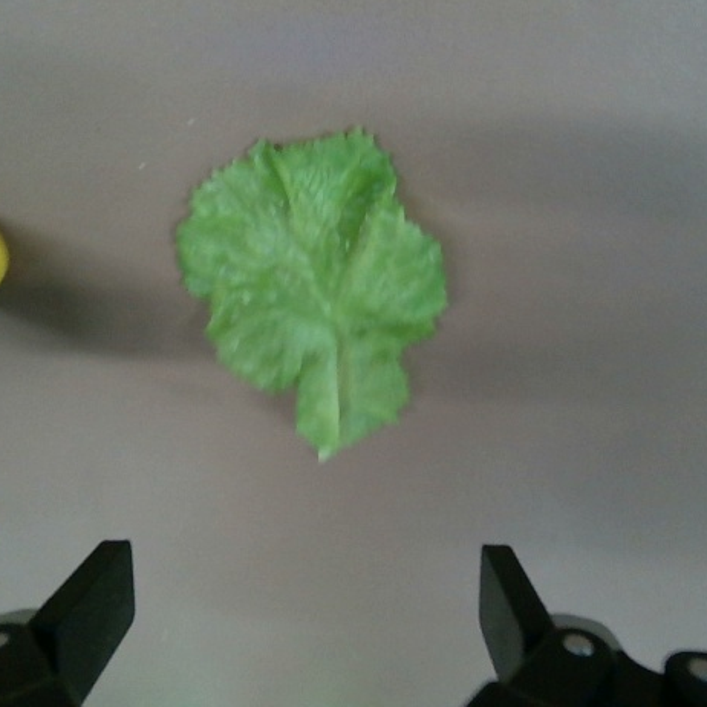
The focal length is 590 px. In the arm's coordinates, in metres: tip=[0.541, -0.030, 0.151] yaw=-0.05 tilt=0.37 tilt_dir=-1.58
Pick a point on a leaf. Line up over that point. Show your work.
Leaf: pixel (309, 302)
Where the gripper would land: (319, 344)
Offset right in the image: about -0.004 m
Offset up in the image: about 0.021 m
Image right, in the arm's axes = (cos(yaw), sin(yaw)) = (cos(-0.05), sin(-0.05)) = (0.999, -0.050)
Image up, in the arm's axes = (-sin(yaw), cos(yaw)) = (0.050, 0.999)
Move = offset right * image right + offset up * image up = -0.004 * (0.999, -0.050) + 0.021 * (0.050, 0.999) = (-0.003, 0.021) m
Goal = tip + move = (0.541, -0.030) + (-0.003, 0.021) = (0.538, -0.009) m
Distance to move = sqrt((-0.003)^2 + 0.021^2) = 0.021 m
Lined up before the move (within 0.02 m)? 0.021 >= 0.02, so no
